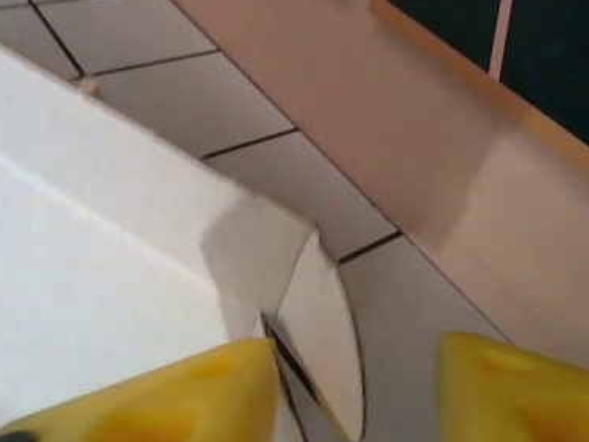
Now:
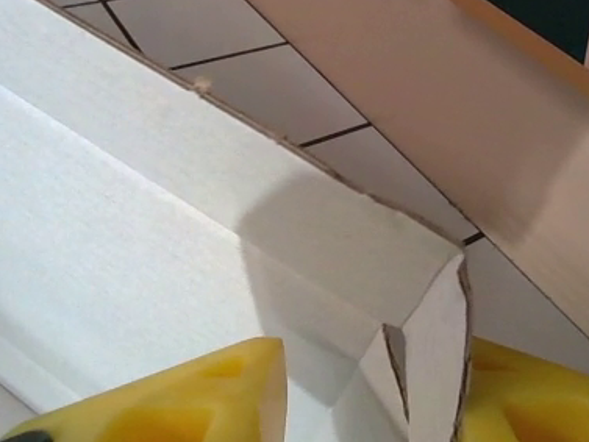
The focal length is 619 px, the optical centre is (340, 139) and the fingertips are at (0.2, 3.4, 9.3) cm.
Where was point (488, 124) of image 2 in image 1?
[407, 129]
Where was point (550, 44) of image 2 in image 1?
[460, 54]
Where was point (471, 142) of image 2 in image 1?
[392, 147]
